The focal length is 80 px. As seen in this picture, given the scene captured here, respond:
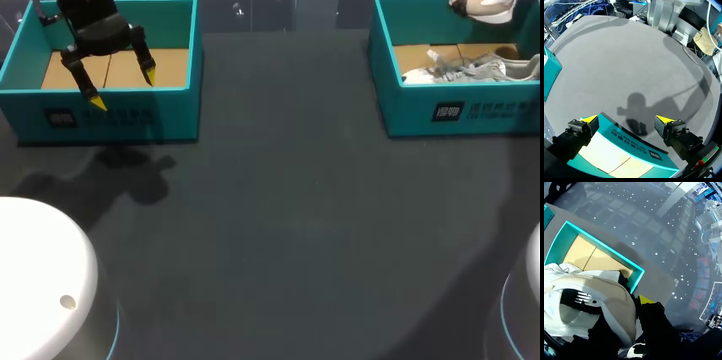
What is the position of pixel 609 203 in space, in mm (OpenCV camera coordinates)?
(-148, -419, 341)

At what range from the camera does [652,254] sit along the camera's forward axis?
1.317 feet

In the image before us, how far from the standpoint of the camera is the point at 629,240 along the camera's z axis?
375 mm

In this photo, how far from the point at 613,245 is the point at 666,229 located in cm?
34.7

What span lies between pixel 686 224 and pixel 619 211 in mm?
547

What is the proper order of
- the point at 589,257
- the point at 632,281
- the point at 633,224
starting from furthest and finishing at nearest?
the point at 633,224 → the point at 589,257 → the point at 632,281

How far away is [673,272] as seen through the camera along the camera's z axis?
0.432m

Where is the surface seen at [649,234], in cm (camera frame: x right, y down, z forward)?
(8.9, -20.1, 39.5)

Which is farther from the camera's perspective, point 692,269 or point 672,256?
point 692,269

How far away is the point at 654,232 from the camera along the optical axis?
0.402m

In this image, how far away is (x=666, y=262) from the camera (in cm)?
41.9

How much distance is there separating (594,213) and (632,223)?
0.240 metres

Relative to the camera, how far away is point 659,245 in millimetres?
409

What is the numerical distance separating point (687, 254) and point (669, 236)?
194 mm

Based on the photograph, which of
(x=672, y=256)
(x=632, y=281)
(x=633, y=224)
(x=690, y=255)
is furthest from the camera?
(x=690, y=255)

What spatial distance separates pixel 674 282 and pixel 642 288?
0.709 ft

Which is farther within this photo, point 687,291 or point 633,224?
point 687,291

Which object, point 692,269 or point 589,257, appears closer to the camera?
point 589,257

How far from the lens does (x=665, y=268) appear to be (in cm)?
41.8

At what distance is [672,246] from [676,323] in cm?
60.0

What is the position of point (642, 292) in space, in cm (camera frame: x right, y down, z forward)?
(4.9, 11.2, 39.5)

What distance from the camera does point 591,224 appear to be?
331 millimetres

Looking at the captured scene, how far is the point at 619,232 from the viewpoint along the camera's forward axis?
363 millimetres
